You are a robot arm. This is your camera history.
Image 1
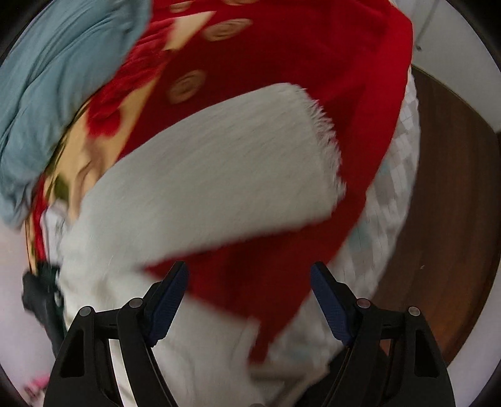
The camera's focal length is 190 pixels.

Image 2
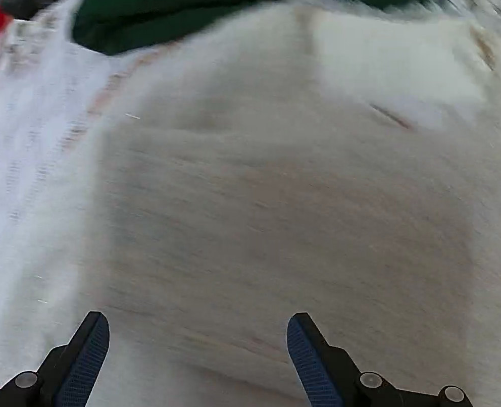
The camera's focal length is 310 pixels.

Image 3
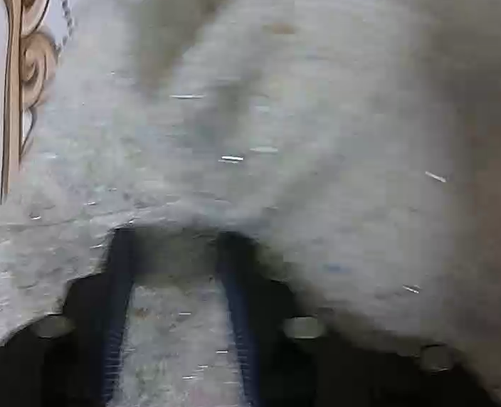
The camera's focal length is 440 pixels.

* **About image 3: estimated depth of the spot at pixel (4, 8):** 18.2cm
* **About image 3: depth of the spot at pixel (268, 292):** 9.9cm
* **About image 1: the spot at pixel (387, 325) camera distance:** 5.2cm
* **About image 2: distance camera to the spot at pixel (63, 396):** 5.3cm
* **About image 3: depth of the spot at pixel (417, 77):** 10.4cm
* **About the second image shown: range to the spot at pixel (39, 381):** 5.4cm
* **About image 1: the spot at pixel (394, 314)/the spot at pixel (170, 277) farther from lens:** The spot at pixel (170, 277)
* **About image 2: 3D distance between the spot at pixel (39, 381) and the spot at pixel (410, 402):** 9.4cm
